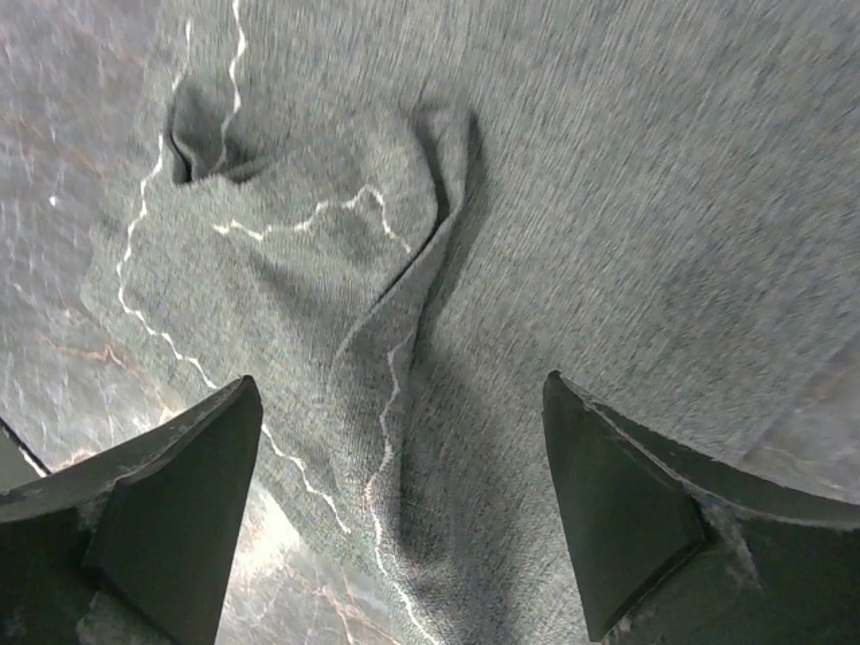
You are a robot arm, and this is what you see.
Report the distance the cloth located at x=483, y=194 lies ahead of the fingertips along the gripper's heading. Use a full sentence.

In the pointing direction, the distance still to close between the jaws and the cloth located at x=483, y=194 is 7.0 cm.

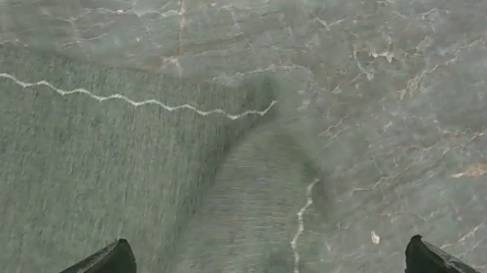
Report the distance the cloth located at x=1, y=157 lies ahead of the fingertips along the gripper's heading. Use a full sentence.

In the pointing direction, the distance still to close between the jaws and the cloth located at x=1, y=157 is 12.6 cm.

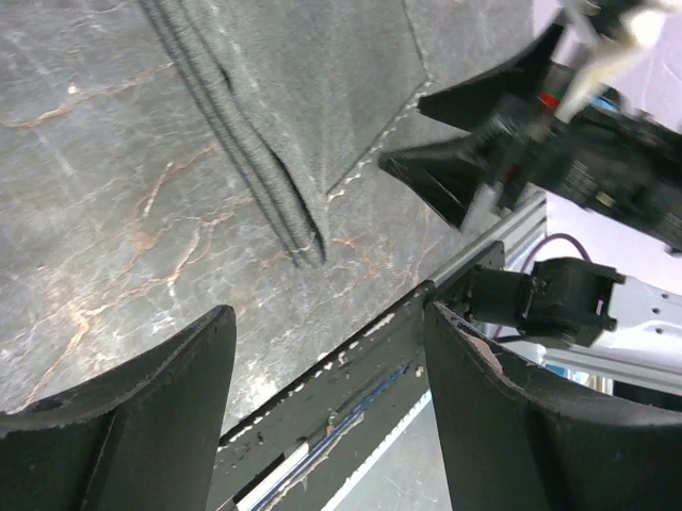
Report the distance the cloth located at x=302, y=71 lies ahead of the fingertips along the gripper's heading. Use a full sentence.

In the pointing direction, the distance still to close between the jaws and the cloth located at x=302, y=71 is 21.5 cm.

